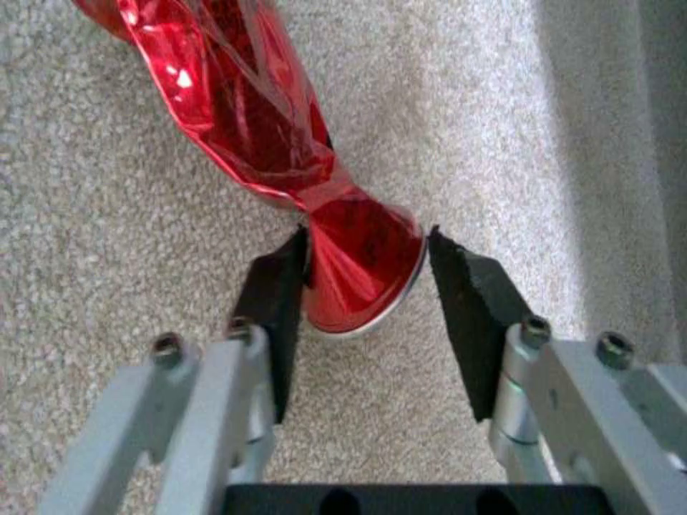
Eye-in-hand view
Input: Compared with the spot at (x=336, y=364), is the spot at (x=493, y=173) farther from the camera? (yes/no)
Output: Yes
Input: For this image, is the spot at (x=595, y=314) less than 20 centimeters away from the camera? (yes/no)
Output: No
Input: Of the two, the spot at (x=179, y=170) and the spot at (x=545, y=144), which one is farther back?
Output: spot at (x=545, y=144)
